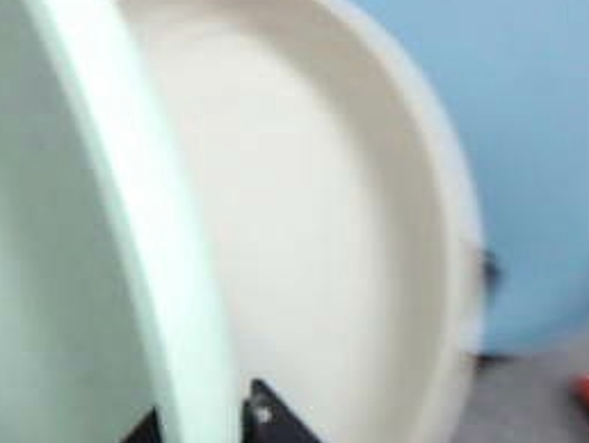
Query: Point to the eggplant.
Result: eggplant not visible
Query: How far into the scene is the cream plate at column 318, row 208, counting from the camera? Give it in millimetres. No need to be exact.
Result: 334
